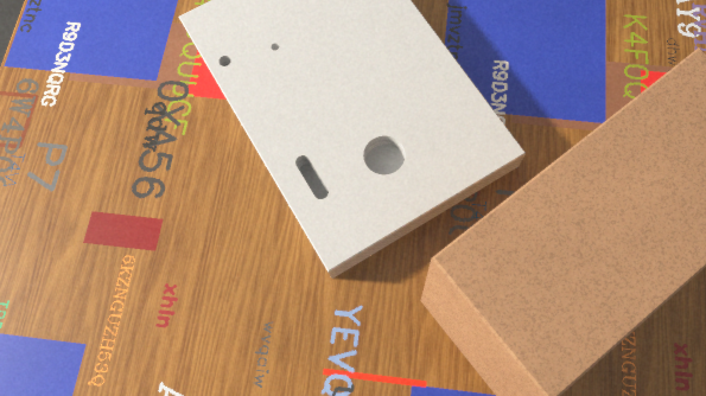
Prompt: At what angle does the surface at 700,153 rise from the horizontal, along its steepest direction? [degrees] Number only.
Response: 0

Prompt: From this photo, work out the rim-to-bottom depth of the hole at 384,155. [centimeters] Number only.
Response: 1

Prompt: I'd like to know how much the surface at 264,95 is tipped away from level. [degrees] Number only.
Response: 0

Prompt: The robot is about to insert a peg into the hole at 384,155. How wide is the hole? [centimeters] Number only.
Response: 2

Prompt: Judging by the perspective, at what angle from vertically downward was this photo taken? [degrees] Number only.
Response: 18

